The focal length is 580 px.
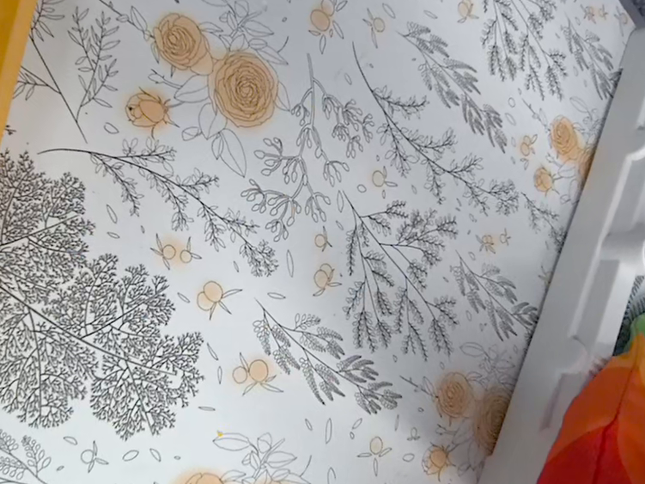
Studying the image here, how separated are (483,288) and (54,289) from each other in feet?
0.884

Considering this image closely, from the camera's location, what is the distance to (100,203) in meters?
0.269

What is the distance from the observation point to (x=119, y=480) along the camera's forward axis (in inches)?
10.60

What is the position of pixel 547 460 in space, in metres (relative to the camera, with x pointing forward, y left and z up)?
(0.343, -0.124, -0.115)

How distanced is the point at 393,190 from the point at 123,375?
7.44 inches

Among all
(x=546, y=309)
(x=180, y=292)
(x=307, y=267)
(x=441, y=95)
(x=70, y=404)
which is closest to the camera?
(x=70, y=404)

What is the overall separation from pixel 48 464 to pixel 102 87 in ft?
0.547

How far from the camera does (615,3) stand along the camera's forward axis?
1.593 ft

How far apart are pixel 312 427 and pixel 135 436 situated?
3.91 inches

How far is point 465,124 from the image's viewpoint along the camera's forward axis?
39.8 cm

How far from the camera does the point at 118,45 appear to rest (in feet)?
0.908

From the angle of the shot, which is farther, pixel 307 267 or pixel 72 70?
pixel 307 267

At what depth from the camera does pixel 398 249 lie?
1.192ft

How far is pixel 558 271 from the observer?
430 millimetres

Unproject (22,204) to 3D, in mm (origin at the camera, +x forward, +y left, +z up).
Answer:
(250, 137, 16)

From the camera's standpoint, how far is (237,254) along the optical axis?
30.6 centimetres

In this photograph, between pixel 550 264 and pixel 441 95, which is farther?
pixel 550 264

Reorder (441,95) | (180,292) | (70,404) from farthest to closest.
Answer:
(441,95), (180,292), (70,404)

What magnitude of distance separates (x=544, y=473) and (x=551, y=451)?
0.054 feet

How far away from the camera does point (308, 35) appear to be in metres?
0.336

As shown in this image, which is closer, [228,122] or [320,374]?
[228,122]

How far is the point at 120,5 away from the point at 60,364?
0.542ft

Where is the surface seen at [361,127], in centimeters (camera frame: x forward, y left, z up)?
(35.2, -2.1, 6.4)
